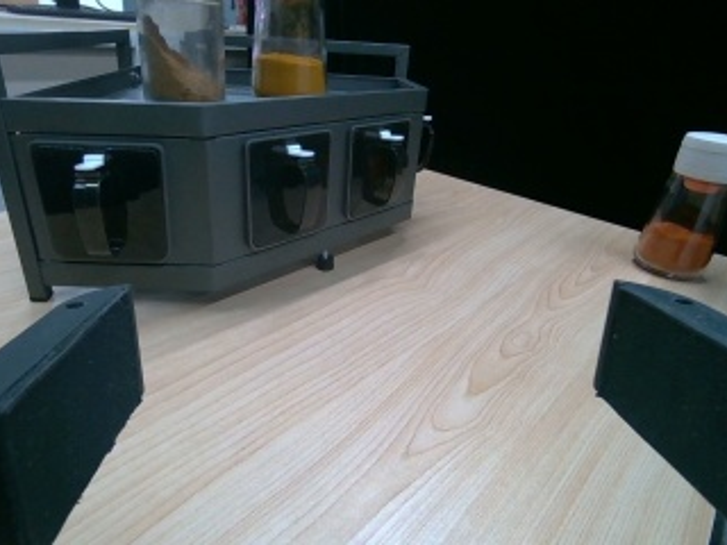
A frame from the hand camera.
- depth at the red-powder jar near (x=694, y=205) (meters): 0.47
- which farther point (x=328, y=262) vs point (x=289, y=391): point (x=328, y=262)
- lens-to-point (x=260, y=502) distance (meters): 0.22
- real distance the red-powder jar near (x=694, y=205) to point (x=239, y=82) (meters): 0.45
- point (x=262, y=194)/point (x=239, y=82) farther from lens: point (x=239, y=82)
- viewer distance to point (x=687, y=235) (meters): 0.47
